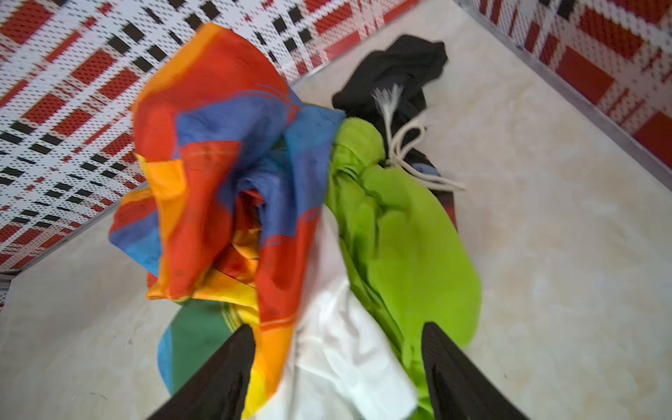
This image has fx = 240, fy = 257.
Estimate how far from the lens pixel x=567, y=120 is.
245 mm
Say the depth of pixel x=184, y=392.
62 mm
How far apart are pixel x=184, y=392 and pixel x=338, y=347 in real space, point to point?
126 mm
